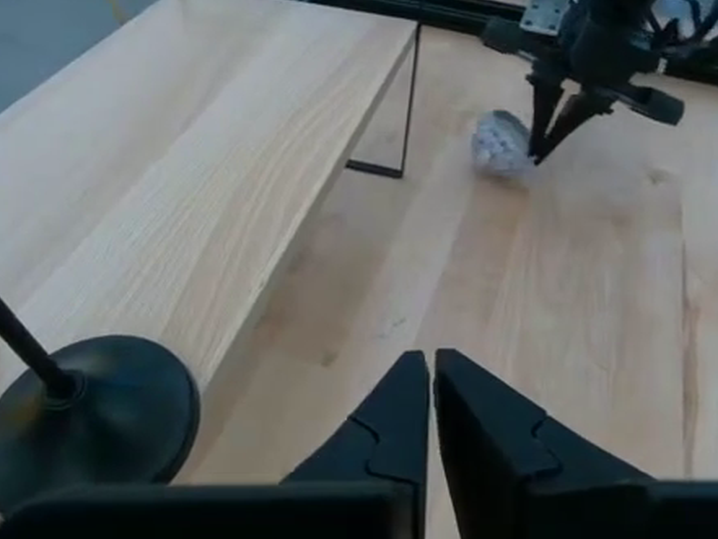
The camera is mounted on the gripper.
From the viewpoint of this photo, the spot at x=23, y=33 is 247.1 centimetres away.
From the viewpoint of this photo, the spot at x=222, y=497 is 3.5 centimetres away.
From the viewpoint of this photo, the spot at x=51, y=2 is 268.3 centimetres away.
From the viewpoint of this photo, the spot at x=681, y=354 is 37.9 centimetres away.
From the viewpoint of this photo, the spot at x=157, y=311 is 21.5 centimetres away.
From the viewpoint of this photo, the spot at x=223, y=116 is 30.7 centimetres away.
